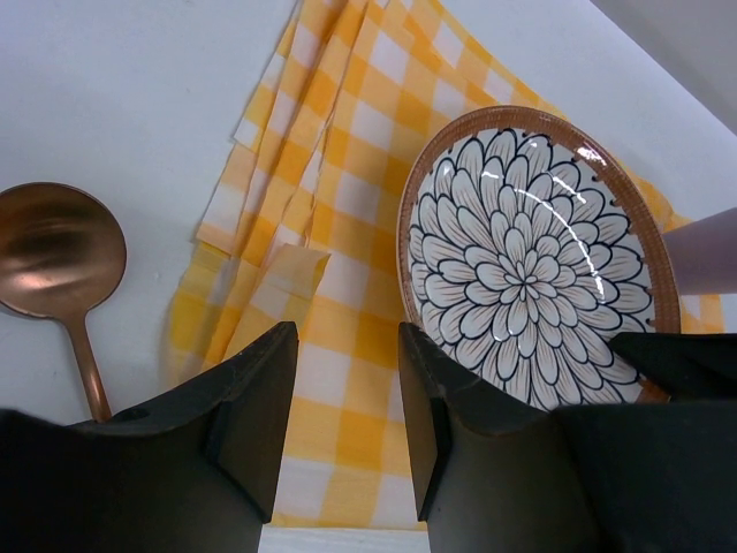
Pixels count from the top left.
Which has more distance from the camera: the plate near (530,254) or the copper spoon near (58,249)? plate
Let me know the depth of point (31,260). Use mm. 160
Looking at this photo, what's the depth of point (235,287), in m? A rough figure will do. 0.20
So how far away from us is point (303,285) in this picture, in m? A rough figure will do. 0.17
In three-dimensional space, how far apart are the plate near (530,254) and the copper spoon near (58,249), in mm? 260
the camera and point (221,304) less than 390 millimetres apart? yes
